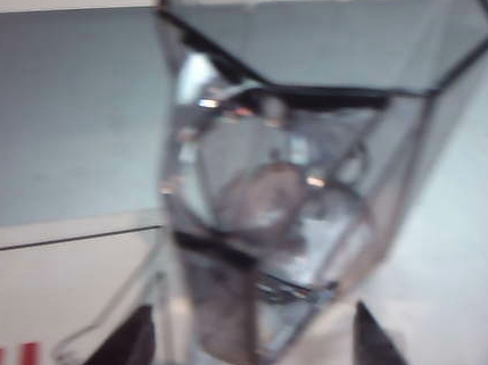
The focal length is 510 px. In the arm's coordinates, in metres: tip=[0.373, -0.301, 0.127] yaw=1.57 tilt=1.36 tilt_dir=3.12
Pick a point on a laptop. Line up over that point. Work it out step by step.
Laptop: at (34, 104)
Spot straight below the gripper: below the image
Offset right in the image ≈ -0.101 m
Offset up in the image ≈ 0.123 m
Image right, in the arm's axes = (cos(yaw), sin(yaw)) = (cos(1.57), sin(1.57)) = (0.001, 1.000)
Image up, in the arm's axes = (-sin(yaw), cos(yaw)) = (-1.000, 0.001)
Move = offset right * image right + offset up * image up = -0.101 * (0.001, 1.000) + 0.123 * (-1.000, 0.001) = (-0.123, -0.101) m
Goal = tip + move = (0.373, -0.301) + (-0.123, -0.101) = (0.250, -0.402) m
Distance to move = sqrt((-0.123)^2 + (-0.101)^2) = 0.159 m
Lined up before moving (within 0.02 m)? 0.159 >= 0.02, so no
